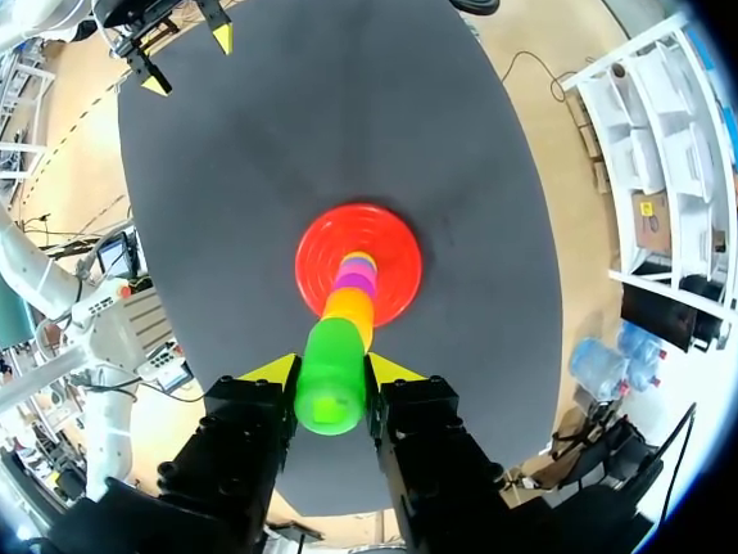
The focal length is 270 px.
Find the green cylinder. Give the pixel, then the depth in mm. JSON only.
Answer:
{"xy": [330, 377], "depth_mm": 105}

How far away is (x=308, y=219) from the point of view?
1.183 ft

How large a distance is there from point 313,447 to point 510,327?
414 mm

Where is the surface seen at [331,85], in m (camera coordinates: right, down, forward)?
(-0.047, -0.275, 0.319)

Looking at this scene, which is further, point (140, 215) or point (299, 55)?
point (140, 215)

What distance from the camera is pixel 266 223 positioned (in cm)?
36.0

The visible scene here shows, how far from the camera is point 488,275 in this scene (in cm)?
38.2

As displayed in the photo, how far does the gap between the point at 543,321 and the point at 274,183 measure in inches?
19.30

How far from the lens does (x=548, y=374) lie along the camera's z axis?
0.423 meters

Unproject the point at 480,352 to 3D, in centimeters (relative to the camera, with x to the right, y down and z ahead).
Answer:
(18.4, 12.5, 40.7)

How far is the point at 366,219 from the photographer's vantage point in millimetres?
343

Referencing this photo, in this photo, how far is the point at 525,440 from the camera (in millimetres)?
458

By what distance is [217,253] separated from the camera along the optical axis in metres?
0.367

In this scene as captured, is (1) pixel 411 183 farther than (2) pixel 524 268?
No

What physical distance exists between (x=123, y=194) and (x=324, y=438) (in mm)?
1745

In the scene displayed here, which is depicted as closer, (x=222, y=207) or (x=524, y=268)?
(x=222, y=207)

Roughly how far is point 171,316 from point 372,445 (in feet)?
1.436

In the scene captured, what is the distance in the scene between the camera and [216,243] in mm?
364
